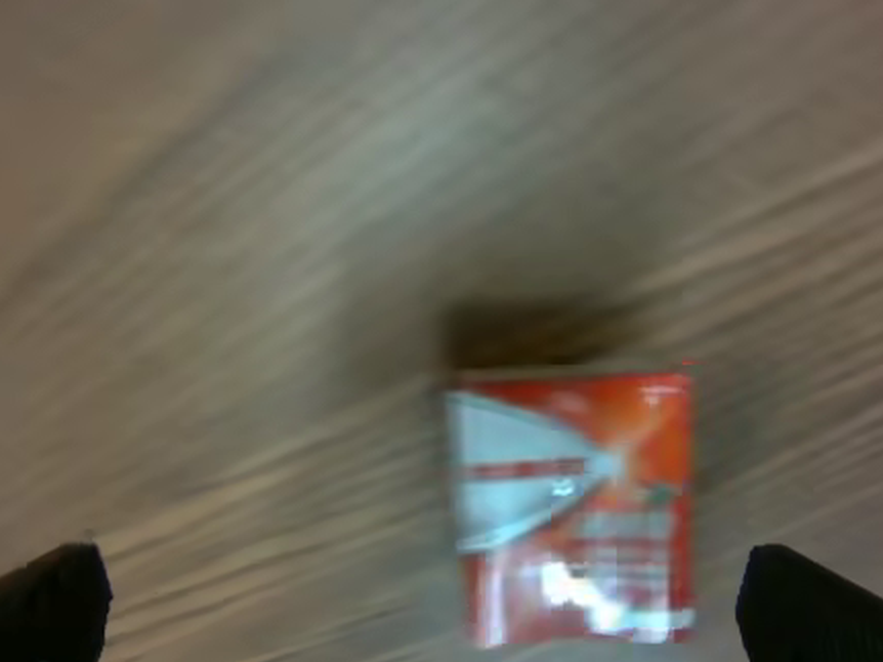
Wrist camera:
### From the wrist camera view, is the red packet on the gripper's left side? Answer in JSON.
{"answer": false}

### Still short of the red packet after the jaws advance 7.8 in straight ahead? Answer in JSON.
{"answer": false}

